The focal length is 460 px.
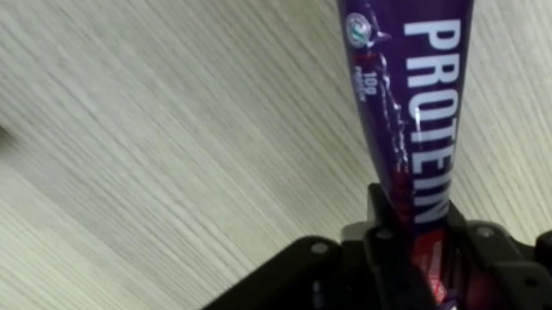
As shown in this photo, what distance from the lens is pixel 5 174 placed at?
22.2cm

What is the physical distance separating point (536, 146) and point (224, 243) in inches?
6.21

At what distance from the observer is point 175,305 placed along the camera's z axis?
260mm

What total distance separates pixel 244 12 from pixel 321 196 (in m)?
0.091

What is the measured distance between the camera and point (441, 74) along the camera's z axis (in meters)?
0.104

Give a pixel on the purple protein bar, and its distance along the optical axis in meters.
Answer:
[411,83], 0.105 meters

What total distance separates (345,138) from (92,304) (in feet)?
0.556

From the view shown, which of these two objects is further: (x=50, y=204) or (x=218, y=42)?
(x=50, y=204)

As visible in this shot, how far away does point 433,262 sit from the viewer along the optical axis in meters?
0.141

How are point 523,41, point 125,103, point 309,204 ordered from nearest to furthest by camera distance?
point 523,41 → point 125,103 → point 309,204

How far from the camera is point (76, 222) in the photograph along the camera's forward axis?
0.768ft

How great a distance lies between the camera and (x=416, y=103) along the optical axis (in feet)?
0.354

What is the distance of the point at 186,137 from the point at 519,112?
0.481ft

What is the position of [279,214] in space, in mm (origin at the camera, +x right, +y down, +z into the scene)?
(2, 30, 226)

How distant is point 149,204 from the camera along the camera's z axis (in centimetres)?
22.7

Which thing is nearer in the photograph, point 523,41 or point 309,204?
point 523,41

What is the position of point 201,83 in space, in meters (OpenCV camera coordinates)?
(-0.030, -0.029, 0.194)

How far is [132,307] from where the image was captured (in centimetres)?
26.2
